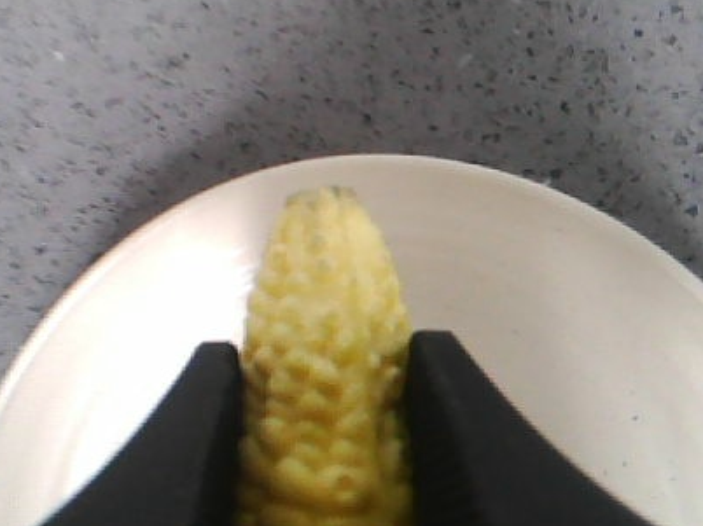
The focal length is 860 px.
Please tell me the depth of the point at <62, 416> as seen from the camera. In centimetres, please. ~20.1 centimetres
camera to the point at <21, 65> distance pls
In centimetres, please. ~23.7 centimetres
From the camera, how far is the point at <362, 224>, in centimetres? ~11.7 centimetres
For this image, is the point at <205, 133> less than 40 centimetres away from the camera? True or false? true
